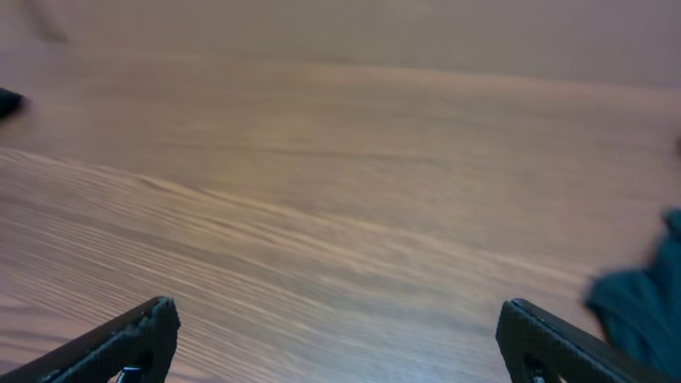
Seen from the wrist camera, the garment seen at (634, 297) is offset from the fingertips by 0.21 meters to the right.
Along the gripper's pointing direction, the garment seen at (634, 297) lies ahead of the fingertips by 0.12 meters.
